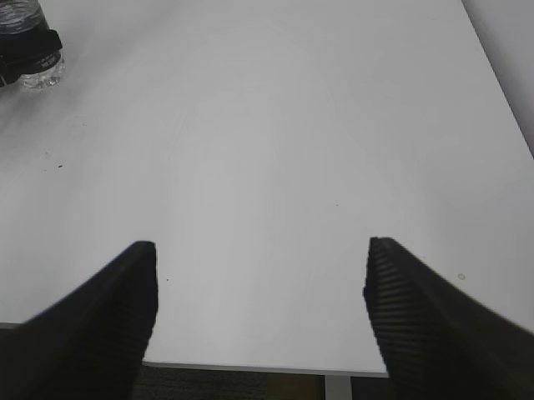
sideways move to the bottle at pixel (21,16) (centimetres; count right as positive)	-24
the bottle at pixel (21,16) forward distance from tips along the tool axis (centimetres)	36
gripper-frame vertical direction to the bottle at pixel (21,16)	up
